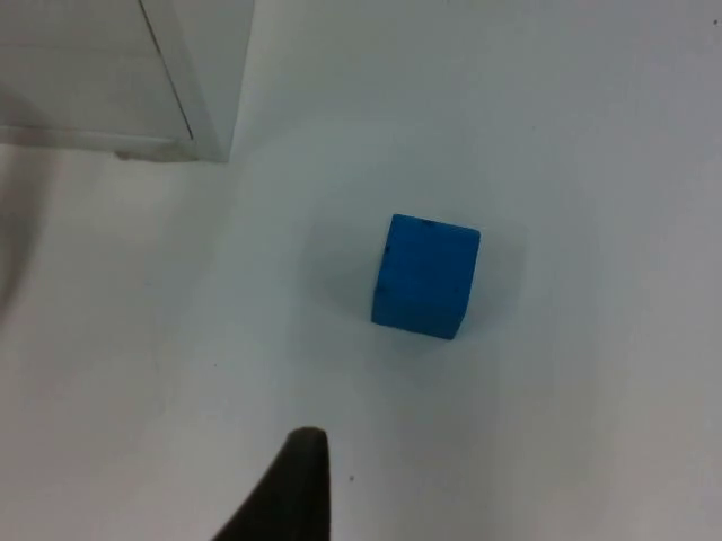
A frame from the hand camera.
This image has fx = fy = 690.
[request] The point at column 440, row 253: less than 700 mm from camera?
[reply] yes
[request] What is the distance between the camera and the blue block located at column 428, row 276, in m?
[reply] around 0.366 m
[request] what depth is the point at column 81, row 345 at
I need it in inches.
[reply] around 15.8 in
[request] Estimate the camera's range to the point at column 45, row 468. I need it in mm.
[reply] around 374 mm
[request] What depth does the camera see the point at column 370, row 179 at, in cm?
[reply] around 44.8 cm
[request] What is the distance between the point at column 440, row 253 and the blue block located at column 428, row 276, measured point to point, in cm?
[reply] around 1.6 cm
